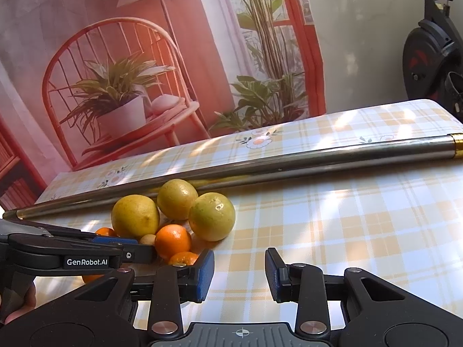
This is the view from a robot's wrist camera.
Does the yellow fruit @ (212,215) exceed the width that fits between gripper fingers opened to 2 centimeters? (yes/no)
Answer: yes
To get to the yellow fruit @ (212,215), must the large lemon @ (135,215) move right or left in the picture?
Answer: right
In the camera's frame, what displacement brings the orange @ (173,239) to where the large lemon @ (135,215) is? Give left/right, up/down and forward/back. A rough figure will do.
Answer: left by 5 centimeters / up by 2 centimeters / forward by 2 centimeters
